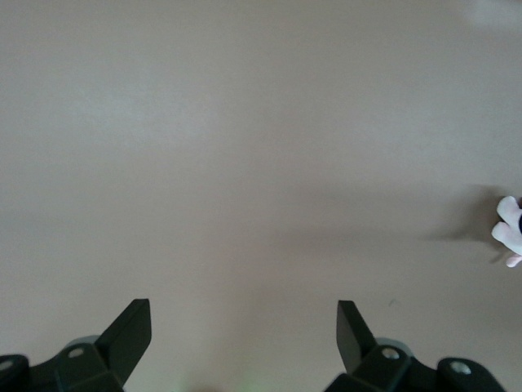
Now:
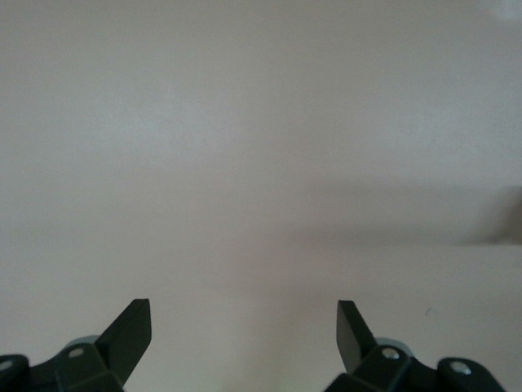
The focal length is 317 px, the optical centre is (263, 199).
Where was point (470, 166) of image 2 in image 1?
[437, 163]
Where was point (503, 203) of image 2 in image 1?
[466, 201]
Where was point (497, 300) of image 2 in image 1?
[456, 293]
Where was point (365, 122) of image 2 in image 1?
[340, 114]
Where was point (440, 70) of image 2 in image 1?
[414, 68]
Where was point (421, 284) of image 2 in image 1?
[386, 275]
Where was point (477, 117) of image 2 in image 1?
[446, 116]
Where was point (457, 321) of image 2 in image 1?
[417, 312]
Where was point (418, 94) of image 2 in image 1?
[392, 90]
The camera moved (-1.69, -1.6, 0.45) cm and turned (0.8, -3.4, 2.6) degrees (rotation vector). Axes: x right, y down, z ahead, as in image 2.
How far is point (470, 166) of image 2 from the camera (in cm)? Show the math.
In image 1: (437, 163)
Lens distortion: small
Corrected for the turn = (437, 163) rotated by (-0.8, 3.4, -2.6) degrees = (460, 158)
Parallax in x = 460 - 470 = -10 px
Pixels from centre = 460 - 263 = 197 px
Depth = (focal length * move right - pixels from centre * move ahead) / parallax = (317 * (-1.69) - 197 * 0.45) / (-10) = (-535.73 - 88.65) / (-10) = -624.38 / (-10) = 62.4 cm
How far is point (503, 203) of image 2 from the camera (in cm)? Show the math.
In image 1: (466, 201)
Lens distortion: small
Corrected for the turn = (466, 201) rotated by (-0.8, 3.4, -2.6) degrees = (494, 196)
Parallax in x = 494 - 503 = -9 px, too small to triangulate
Depth by eye ~ 62.5 cm
